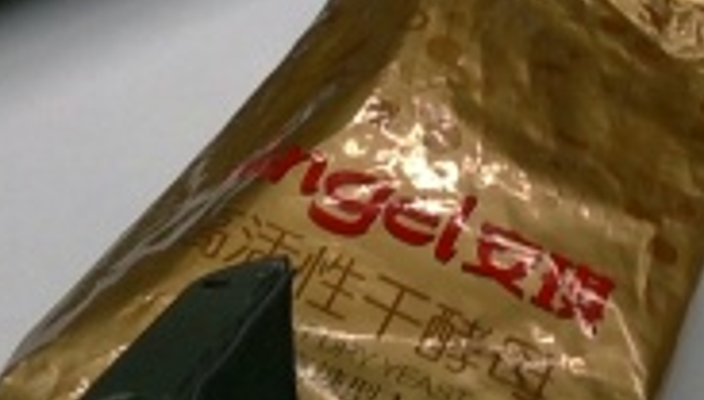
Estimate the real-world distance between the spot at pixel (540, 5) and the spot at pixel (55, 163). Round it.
10 cm
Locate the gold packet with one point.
(513, 113)
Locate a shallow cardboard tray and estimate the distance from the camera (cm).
not in the image
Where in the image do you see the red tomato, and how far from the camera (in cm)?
can't see any red tomato
